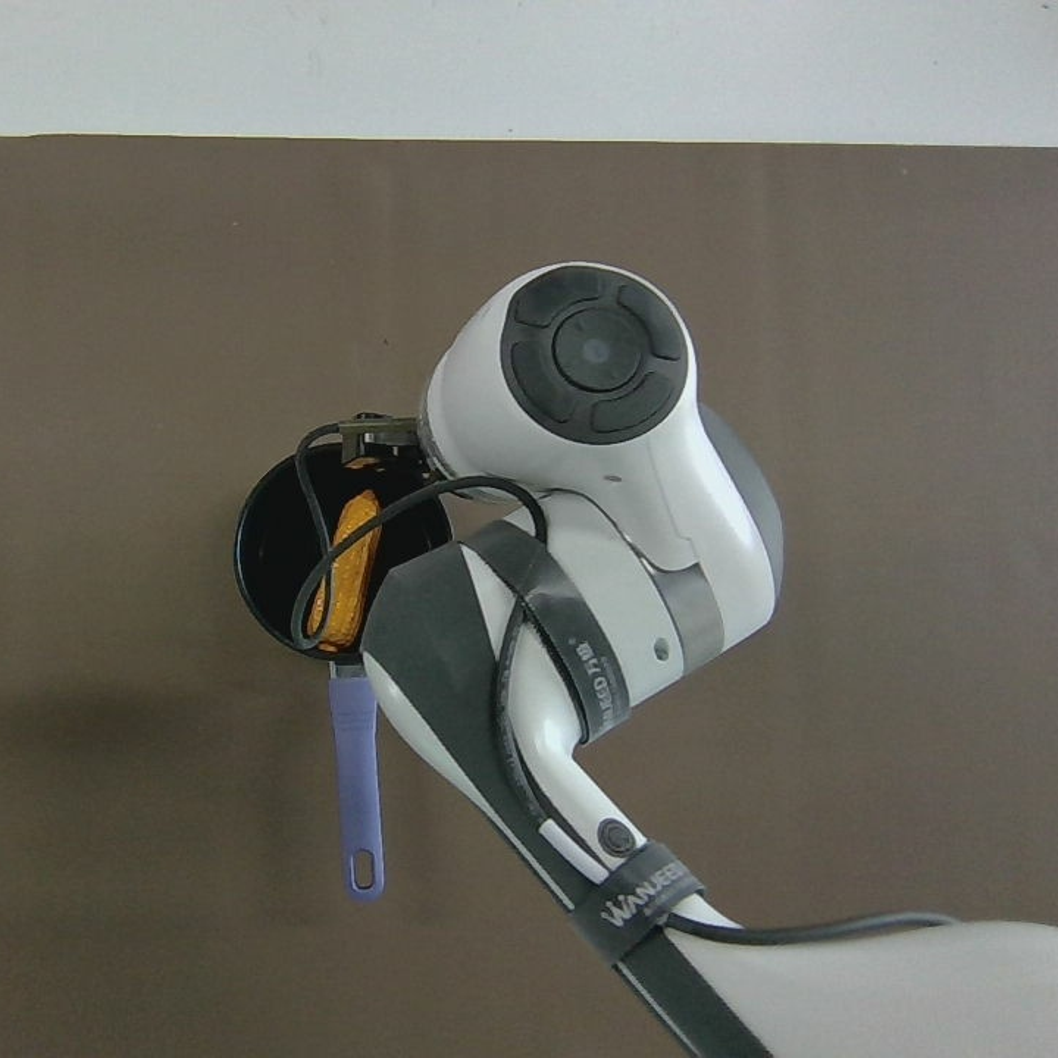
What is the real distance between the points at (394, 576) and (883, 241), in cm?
73.1
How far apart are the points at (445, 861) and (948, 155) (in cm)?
78.6
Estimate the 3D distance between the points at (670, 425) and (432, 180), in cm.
62.9
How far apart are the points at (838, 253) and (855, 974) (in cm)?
75.5
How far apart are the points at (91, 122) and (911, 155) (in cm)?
75.8
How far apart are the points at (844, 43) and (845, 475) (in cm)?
41.8
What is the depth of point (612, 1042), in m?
0.82
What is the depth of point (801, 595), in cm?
88.1
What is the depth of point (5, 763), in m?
0.85
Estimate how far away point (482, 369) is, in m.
0.39
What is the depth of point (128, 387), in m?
0.90
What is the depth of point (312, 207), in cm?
92.5
